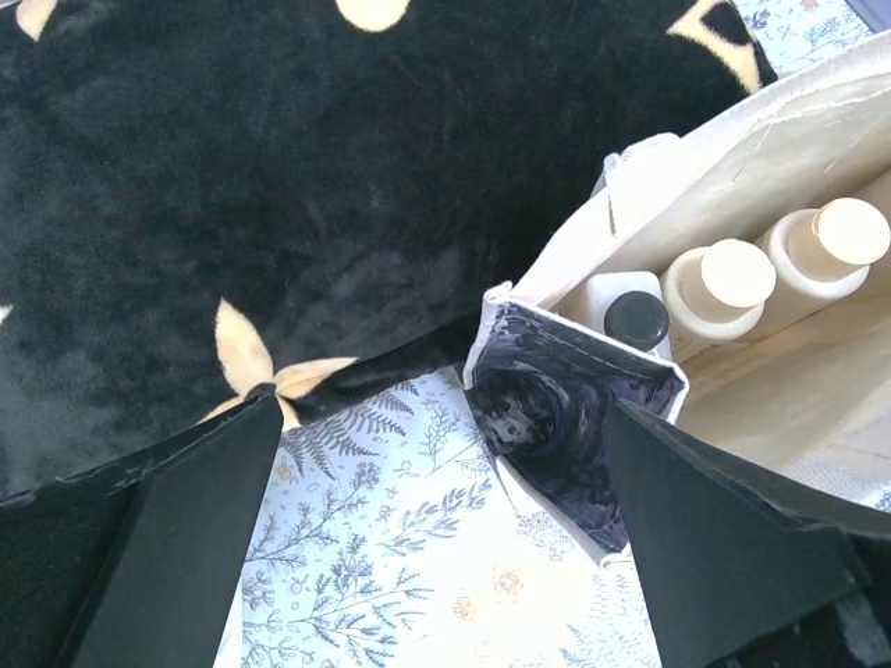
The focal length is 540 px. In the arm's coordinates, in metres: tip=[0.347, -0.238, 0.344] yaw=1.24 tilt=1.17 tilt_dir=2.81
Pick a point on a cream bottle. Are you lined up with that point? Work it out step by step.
Cream bottle: pixel (716, 285)
Going straight down, the gripper lands at: (446, 476)
Gap right in the picture ≈ 0.171 m
Gap up in the picture ≈ 0.106 m
Picture right, in the arm's axes = (cos(yaw), sin(yaw)) = (cos(1.24), sin(1.24)) = (0.325, 0.946)
Picture up, in the arm's axes = (-sin(yaw), cos(yaw)) = (-0.946, 0.325)
Move = gap right · picture right + gap up · picture up = 0.171 · (0.325, 0.946) + 0.106 · (-0.946, 0.325) = (-0.045, 0.196) m
Goal = tip + move = (0.347, -0.238) + (-0.045, 0.196) = (0.302, -0.042) m
Length of the move = √((-0.045)² + 0.196²) = 0.201 m
Lined up (within 0.02 m)? 0.201 ≥ 0.02, so no
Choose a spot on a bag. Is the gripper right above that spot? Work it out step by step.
Bag: pixel (645, 212)
Going straight down, the gripper lands at: (446, 476)
Gap right in the picture ≈ 0.086 m
Gap up in the picture ≈ 0.092 m
Picture right, in the arm's axes = (cos(yaw), sin(yaw)) = (cos(1.24), sin(1.24)) = (0.325, 0.946)
Picture up, in the arm's axes = (-sin(yaw), cos(yaw)) = (-0.946, 0.325)
Move = gap right · picture right + gap up · picture up = 0.086 · (0.325, 0.946) + 0.092 · (-0.946, 0.325) = (-0.059, 0.111) m
Goal = tip + move = (0.347, -0.238) + (-0.059, 0.111) = (0.288, -0.127) m
Length of the move = √((-0.059)² + 0.111²) = 0.126 m
Lined up (within 0.02 m)? 0.126 ≥ 0.02, so no
